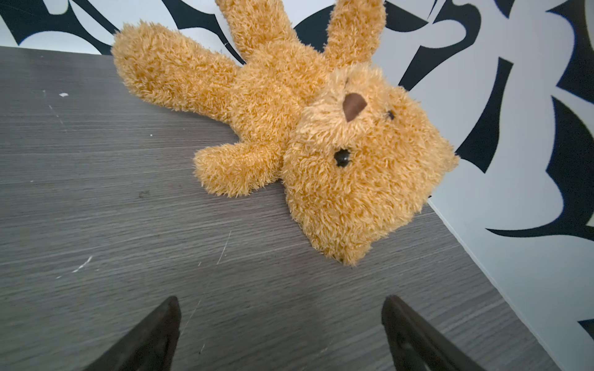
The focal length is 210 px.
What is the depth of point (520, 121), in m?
0.221
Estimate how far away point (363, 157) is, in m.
0.138
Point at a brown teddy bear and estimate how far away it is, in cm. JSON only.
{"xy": [335, 132], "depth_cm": 13.6}
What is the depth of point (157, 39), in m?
0.195
